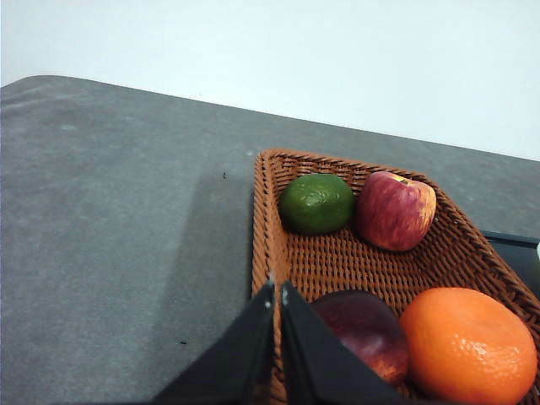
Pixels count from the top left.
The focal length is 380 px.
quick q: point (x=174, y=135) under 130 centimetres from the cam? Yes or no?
Yes.
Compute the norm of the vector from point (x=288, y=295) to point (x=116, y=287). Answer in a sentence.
A straight line from point (x=288, y=295) to point (x=116, y=287) would be 21.3 centimetres long.
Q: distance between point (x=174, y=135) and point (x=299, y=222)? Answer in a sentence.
The segment joining point (x=174, y=135) and point (x=299, y=222) has a length of 28.7 centimetres.
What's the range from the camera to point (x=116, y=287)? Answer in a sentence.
The photo places point (x=116, y=287) at a depth of 28.4 centimetres.
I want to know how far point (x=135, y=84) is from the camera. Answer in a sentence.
Looking through the camera, point (x=135, y=84) is about 68.8 centimetres away.
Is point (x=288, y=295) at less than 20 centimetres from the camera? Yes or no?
Yes.
